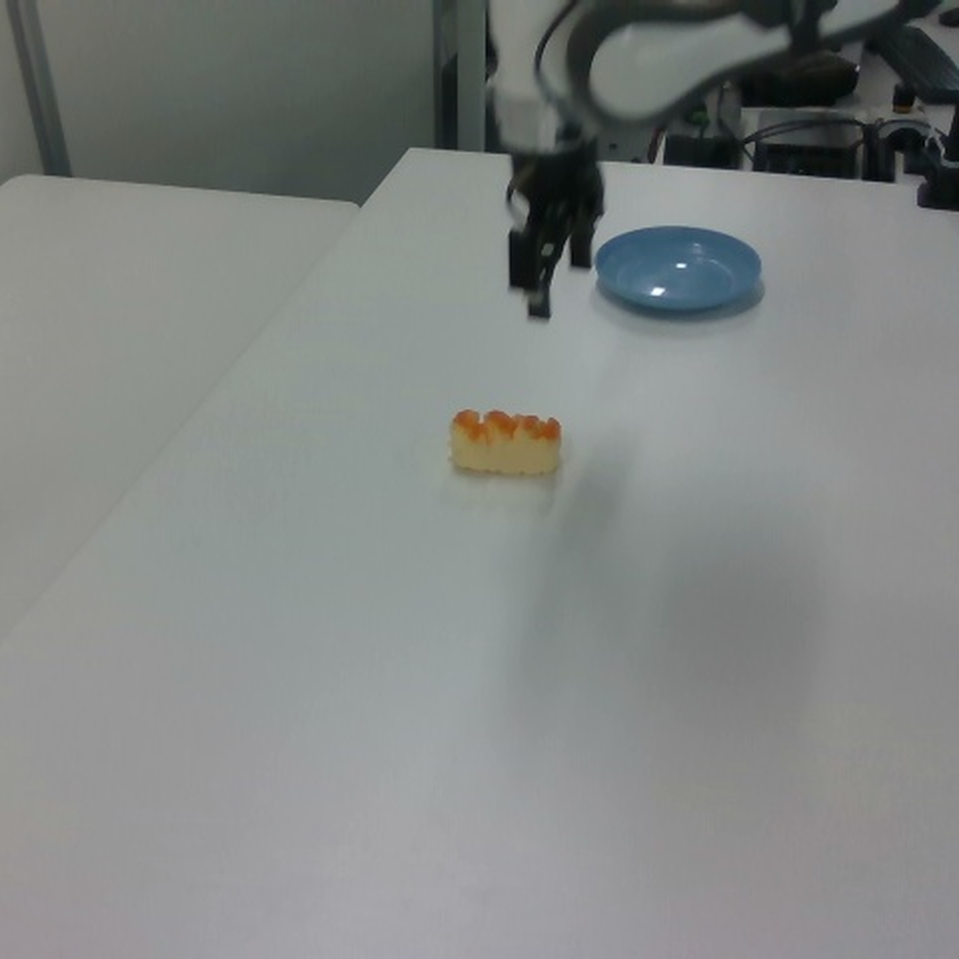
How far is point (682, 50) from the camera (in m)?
0.845
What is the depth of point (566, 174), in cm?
103.5
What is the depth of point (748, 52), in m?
0.842
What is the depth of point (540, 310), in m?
1.109
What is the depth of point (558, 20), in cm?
94.1
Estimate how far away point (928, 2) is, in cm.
80.8
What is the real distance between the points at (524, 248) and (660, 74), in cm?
22.7
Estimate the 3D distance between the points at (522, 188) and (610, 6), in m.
0.223
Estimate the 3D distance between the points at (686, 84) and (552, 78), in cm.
14.1
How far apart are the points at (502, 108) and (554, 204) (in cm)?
9.8
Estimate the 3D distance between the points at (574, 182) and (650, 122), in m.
0.147
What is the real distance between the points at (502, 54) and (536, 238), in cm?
15.5
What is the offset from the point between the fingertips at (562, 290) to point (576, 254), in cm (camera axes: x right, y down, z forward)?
1.7, -3.7, 1.8
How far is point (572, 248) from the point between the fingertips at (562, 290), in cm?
4.7
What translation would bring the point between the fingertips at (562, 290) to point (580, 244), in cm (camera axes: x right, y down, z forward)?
1.9, -4.5, 0.8
